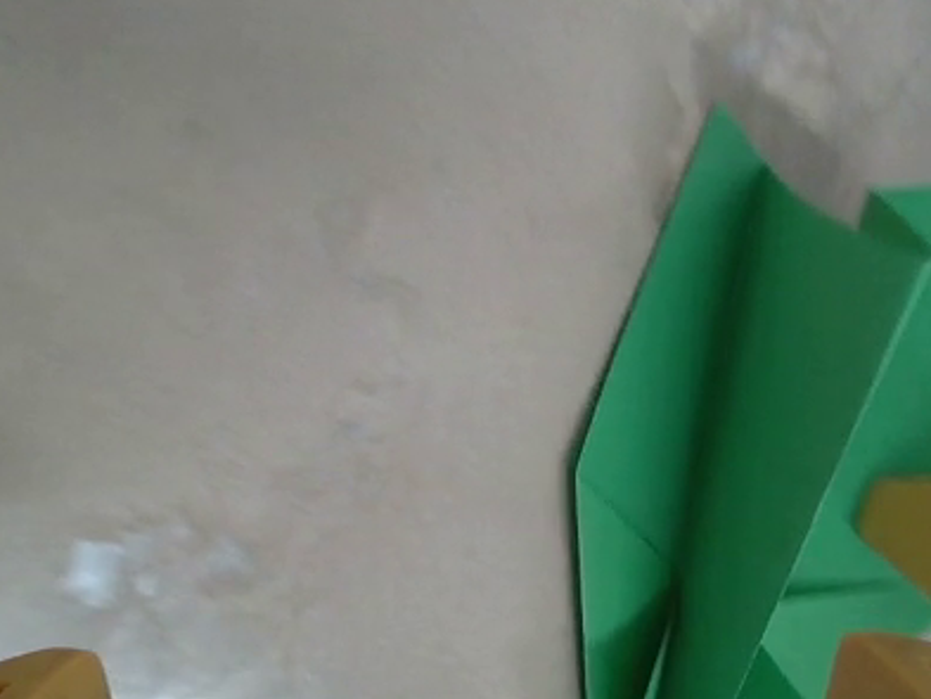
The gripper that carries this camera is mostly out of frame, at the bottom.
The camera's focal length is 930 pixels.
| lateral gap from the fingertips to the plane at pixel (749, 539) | right: 6.1 centimeters |
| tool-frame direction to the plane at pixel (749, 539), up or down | down |
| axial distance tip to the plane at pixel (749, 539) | 8.6 centimeters |
